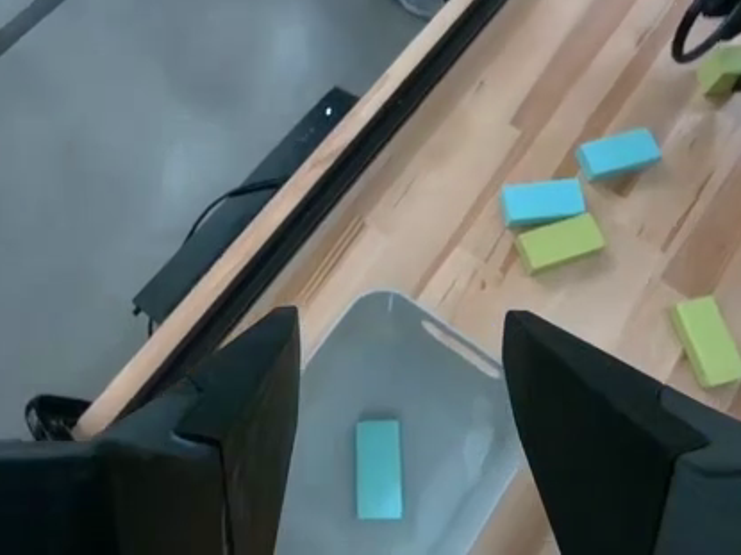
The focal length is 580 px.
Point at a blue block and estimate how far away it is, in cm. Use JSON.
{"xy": [609, 156], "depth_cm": 46.6}
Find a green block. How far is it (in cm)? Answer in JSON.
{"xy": [697, 320], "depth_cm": 41.9}
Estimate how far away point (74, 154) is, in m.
1.47
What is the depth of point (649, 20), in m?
0.53
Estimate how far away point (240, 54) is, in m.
1.57
